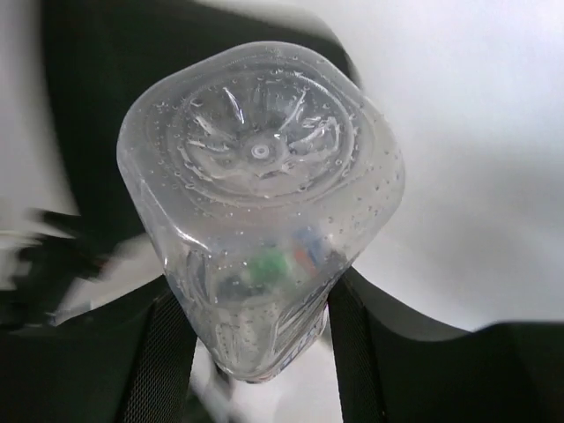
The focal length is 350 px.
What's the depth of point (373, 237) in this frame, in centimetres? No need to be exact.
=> 42 centimetres
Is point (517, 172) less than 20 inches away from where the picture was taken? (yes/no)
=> yes
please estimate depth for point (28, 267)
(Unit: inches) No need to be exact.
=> 15 inches
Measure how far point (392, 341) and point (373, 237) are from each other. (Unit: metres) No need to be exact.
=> 0.37 metres
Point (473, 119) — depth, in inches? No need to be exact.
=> 12 inches
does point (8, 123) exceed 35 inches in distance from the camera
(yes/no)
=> no
